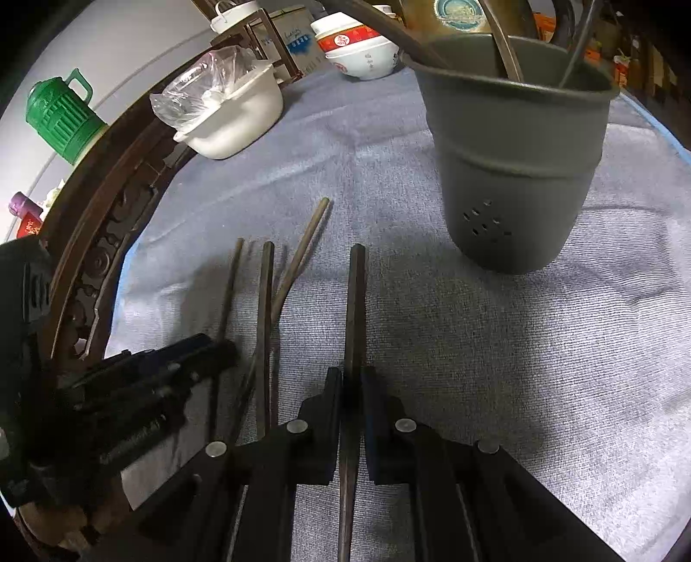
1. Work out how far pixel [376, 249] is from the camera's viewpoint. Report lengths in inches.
6.1 in
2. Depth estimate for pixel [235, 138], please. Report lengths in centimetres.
28.5 cm
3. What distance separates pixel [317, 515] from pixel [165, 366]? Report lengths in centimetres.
11.6 cm
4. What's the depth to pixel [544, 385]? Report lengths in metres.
0.093 m
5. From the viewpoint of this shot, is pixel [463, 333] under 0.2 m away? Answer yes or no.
yes
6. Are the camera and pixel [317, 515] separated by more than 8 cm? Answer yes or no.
yes
